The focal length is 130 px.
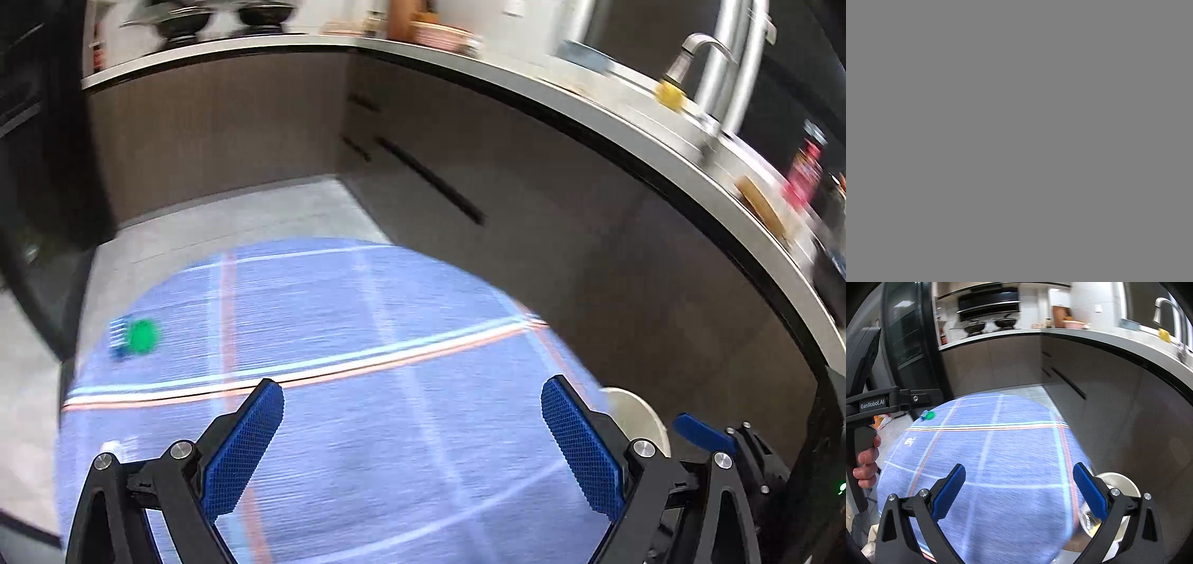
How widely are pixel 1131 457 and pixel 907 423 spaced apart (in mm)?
2330

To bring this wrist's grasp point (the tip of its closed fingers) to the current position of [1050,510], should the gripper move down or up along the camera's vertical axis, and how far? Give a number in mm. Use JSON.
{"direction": "down", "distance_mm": 91}

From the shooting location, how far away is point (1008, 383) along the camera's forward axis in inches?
66.39

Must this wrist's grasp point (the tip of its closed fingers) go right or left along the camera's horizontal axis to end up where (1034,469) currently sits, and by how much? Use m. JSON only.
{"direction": "right", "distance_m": 0.024}

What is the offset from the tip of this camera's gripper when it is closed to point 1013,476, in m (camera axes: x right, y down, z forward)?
(-0.013, 0.050, 0.093)

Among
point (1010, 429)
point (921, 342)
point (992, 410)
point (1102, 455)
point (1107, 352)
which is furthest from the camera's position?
point (921, 342)

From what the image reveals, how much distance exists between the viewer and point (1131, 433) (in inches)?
15.84

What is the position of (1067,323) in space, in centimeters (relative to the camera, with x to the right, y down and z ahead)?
(55.2, -119.2, 113.6)

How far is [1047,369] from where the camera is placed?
4.574 ft

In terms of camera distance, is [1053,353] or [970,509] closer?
[970,509]

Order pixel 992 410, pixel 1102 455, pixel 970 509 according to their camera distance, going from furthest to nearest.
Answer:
pixel 1102 455 → pixel 992 410 → pixel 970 509

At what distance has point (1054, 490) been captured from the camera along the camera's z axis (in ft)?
0.632

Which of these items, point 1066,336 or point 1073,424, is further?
point 1073,424

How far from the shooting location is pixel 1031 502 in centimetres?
18.2

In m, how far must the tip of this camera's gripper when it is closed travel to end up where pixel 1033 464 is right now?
0.115

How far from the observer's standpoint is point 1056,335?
915 millimetres

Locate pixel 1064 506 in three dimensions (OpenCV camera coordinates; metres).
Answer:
(0.069, 0.123, 0.170)

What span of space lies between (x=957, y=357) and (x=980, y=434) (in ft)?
4.952

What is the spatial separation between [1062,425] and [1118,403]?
375mm

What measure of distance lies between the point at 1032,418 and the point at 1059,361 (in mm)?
911

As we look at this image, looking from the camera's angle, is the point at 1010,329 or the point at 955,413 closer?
the point at 955,413

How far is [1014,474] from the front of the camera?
0.224m

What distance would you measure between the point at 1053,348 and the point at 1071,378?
0.415 meters

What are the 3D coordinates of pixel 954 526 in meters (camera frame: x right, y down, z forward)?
(-0.106, 0.160, 0.150)

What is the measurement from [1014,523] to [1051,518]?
5.5 centimetres

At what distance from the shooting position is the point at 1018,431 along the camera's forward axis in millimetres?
307

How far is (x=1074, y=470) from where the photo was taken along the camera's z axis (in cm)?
10.6
